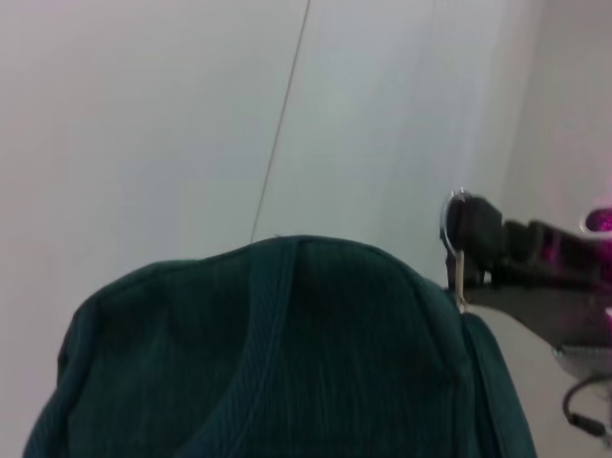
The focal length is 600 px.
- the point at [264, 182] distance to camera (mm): 635
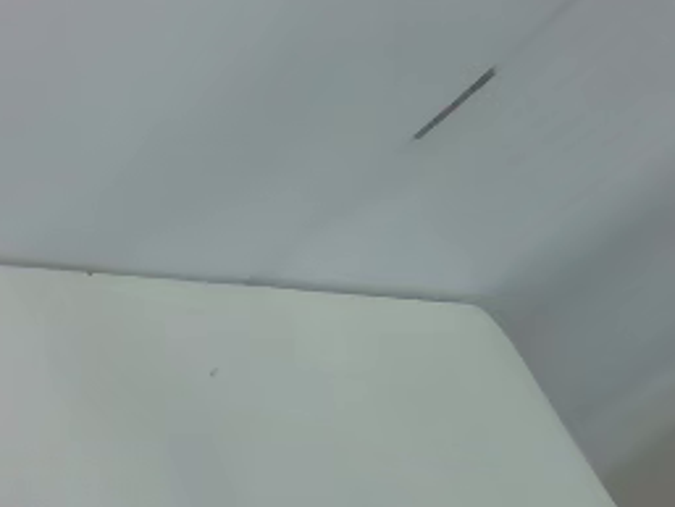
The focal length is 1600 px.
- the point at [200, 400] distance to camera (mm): 623
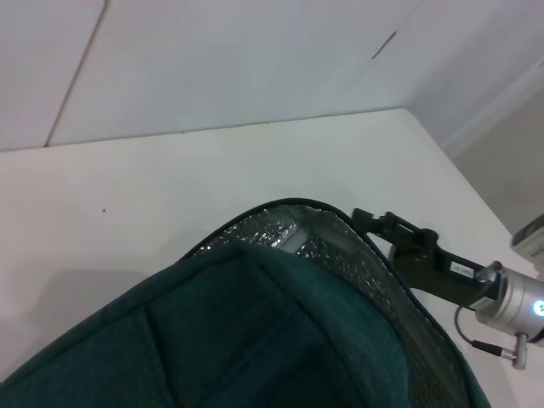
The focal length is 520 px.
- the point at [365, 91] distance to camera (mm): 707
